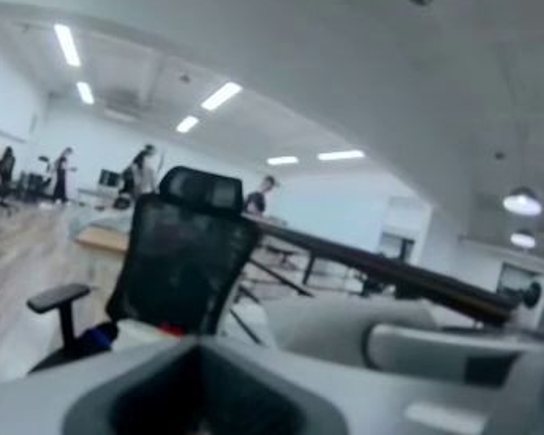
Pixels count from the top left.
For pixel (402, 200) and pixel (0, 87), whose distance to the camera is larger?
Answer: Pixel (402, 200).
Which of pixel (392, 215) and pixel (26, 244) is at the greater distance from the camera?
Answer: Pixel (392, 215).
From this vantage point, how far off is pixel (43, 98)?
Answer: 376 cm.
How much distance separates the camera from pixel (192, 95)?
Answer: 476 cm.
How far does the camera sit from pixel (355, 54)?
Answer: 203 cm.
